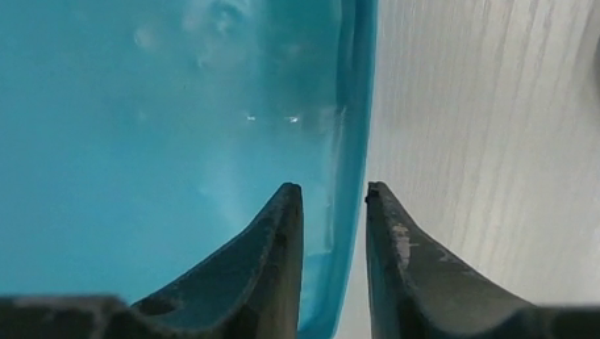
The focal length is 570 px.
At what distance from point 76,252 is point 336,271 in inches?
3.61

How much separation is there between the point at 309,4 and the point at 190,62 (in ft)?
0.120

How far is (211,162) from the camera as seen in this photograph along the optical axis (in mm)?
176

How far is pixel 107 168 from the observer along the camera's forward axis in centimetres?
18.1

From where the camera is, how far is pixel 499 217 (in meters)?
0.188

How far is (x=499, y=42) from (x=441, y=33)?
0.016 metres

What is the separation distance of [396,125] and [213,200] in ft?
0.210

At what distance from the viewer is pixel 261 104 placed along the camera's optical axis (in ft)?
0.527

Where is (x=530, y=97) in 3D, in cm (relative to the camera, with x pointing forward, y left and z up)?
(15.4, -6.5, 2.0)

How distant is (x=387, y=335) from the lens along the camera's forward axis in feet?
0.282

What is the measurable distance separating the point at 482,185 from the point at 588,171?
0.033 meters

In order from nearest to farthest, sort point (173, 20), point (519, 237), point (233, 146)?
point (173, 20), point (233, 146), point (519, 237)

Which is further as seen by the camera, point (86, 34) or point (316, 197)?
point (316, 197)

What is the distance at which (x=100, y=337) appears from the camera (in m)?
0.035

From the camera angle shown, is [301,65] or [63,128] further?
[63,128]

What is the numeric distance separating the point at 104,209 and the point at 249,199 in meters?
0.049

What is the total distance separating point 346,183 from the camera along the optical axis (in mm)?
178

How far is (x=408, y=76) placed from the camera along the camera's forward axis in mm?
153

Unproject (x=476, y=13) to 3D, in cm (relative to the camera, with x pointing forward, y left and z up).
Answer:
(13.9, -4.5, 4.0)

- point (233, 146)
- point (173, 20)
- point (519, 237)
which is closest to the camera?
point (173, 20)

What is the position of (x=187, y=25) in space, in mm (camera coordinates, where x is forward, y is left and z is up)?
(145, 29, 37)

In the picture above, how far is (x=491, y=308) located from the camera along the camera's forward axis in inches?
2.75

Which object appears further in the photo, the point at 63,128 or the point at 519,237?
the point at 519,237
